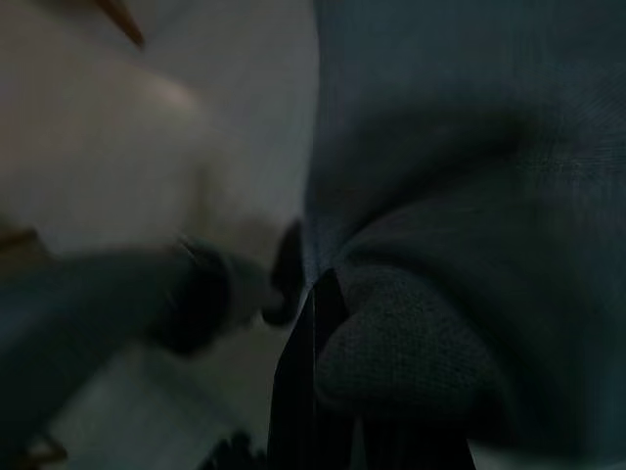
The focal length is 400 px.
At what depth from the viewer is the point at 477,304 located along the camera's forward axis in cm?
6.3

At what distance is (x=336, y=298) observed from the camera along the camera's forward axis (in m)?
0.070

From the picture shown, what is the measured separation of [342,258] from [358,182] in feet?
0.109

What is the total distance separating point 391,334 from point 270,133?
2.153ft

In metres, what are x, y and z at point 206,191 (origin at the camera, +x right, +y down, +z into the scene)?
(-0.194, -0.068, 0.722)

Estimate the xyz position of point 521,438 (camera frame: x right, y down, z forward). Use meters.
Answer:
(0.033, 0.033, 0.062)

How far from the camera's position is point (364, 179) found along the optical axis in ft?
0.353

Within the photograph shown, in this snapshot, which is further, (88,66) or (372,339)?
(88,66)

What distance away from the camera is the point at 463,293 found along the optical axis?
0.211 ft

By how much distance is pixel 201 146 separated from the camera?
735 mm

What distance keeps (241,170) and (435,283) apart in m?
0.661

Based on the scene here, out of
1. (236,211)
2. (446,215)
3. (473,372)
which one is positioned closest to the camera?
(473,372)

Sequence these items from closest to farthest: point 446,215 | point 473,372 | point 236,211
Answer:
point 473,372 → point 446,215 → point 236,211

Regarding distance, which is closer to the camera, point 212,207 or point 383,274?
point 383,274

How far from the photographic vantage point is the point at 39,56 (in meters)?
0.933

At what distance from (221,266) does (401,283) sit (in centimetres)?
33.9

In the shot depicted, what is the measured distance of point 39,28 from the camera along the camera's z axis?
94.0cm

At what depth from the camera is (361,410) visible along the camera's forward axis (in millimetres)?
61

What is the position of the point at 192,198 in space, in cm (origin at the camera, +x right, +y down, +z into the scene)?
(-22.4, -5.6, 73.4)

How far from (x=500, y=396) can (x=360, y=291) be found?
0.026 metres

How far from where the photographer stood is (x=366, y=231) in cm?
8.5

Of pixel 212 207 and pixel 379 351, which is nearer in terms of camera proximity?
pixel 379 351

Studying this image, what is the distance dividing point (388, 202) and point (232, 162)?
648 mm
